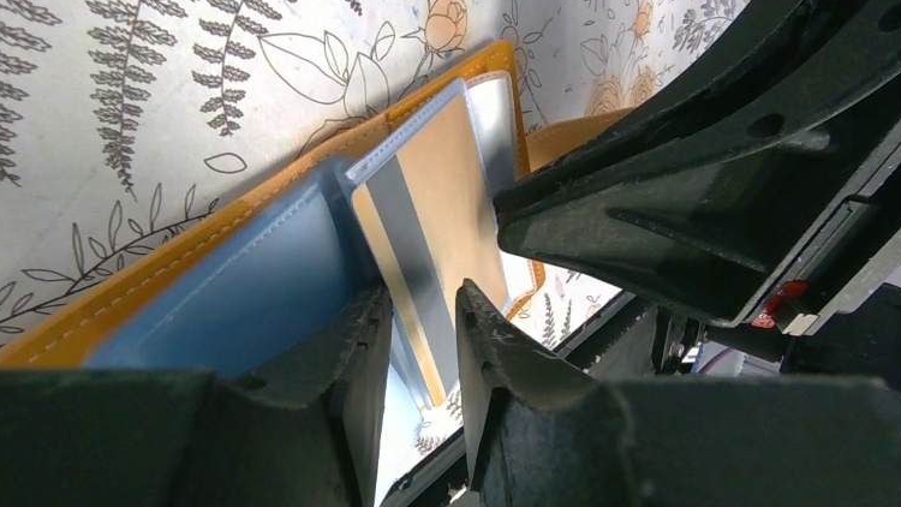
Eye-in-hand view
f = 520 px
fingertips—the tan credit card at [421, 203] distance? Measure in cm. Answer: 2.5 cm
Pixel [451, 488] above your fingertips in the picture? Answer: no
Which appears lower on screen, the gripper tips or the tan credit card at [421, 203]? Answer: the gripper tips
